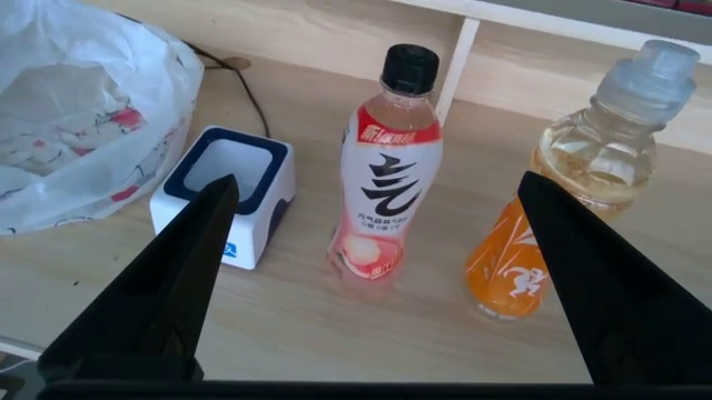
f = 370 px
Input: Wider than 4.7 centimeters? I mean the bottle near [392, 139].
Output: Yep.
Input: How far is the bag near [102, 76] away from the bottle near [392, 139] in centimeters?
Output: 47.3
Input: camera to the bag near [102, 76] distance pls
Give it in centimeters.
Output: 48.4
